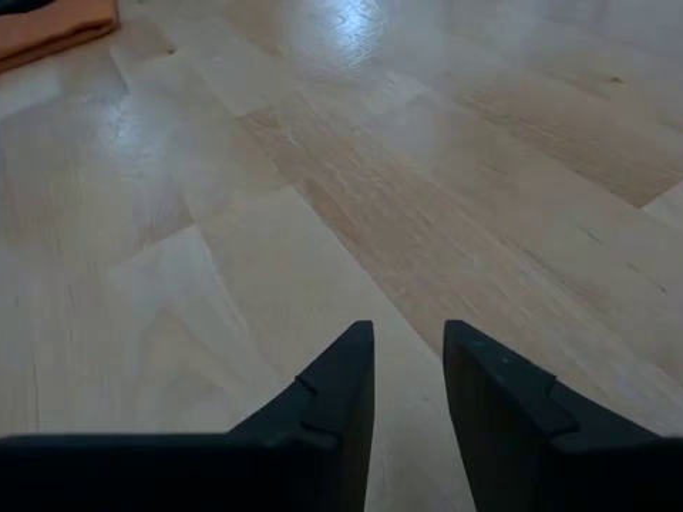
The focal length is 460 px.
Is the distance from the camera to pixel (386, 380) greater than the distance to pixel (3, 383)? No
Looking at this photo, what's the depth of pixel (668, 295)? 12.7 centimetres
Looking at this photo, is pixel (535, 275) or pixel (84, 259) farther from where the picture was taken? Pixel (84, 259)
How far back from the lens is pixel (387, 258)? 16.0 centimetres
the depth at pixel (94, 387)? 15.2 centimetres
